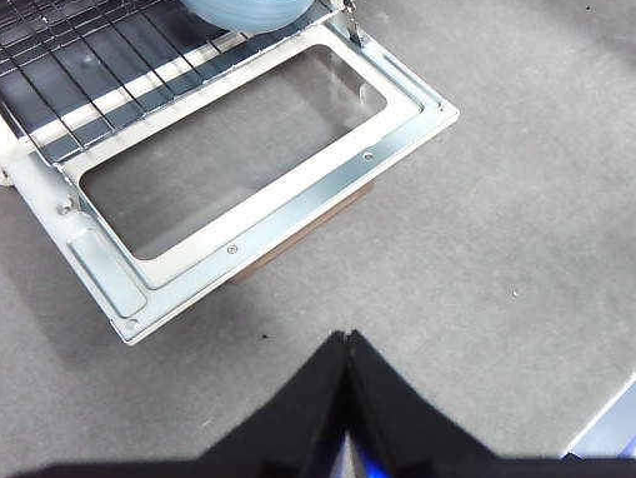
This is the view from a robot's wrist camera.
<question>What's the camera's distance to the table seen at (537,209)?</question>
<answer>44.8 centimetres</answer>
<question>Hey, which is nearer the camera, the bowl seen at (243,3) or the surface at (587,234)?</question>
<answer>the bowl seen at (243,3)</answer>
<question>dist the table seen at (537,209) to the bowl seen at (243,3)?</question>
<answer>27.1 centimetres</answer>
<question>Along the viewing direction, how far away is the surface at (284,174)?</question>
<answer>45.9 centimetres</answer>
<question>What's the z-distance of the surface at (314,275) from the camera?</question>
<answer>41.9 centimetres</answer>
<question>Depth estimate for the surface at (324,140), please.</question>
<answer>47.6 centimetres</answer>
